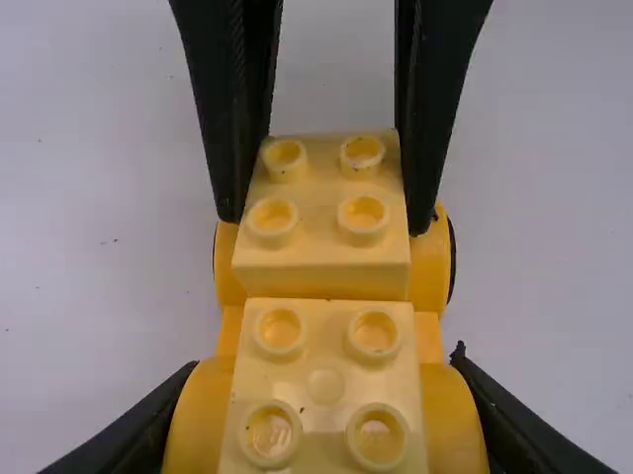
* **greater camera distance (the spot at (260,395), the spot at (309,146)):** the spot at (309,146)
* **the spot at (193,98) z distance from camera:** 17.1 cm
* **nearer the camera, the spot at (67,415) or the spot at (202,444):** the spot at (202,444)
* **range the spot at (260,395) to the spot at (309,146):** 5.6 cm
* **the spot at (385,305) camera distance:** 7.2 cm
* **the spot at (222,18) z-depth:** 6.4 cm
